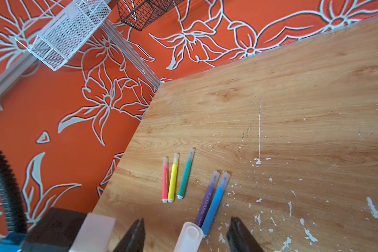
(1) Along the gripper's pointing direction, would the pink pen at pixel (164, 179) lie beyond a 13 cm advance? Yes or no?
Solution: yes
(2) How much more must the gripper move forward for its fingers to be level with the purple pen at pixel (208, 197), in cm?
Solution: 21.8 cm
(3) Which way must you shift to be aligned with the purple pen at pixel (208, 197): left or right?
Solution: right
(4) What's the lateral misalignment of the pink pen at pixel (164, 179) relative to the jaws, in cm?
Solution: left by 6.0 cm
